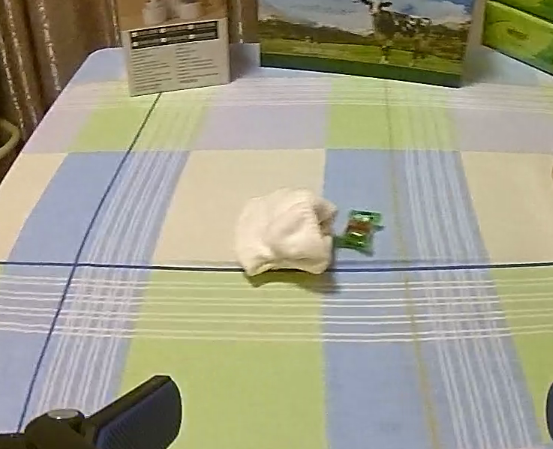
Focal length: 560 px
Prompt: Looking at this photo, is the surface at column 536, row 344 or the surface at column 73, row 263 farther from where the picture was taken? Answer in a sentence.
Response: Of the two, the surface at column 536, row 344 and the surface at column 73, row 263, the farther is the surface at column 73, row 263.

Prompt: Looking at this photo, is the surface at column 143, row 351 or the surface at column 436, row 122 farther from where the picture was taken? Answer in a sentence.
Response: Of the two, the surface at column 143, row 351 and the surface at column 436, row 122, the farther is the surface at column 436, row 122.

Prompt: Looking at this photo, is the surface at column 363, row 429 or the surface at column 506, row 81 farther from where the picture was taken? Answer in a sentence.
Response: Of the two, the surface at column 363, row 429 and the surface at column 506, row 81, the farther is the surface at column 506, row 81.

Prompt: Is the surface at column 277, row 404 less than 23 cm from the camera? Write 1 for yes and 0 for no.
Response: 0

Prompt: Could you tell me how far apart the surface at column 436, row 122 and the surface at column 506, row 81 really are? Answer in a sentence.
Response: The Euclidean distance from the surface at column 436, row 122 to the surface at column 506, row 81 measures 17.3 cm.

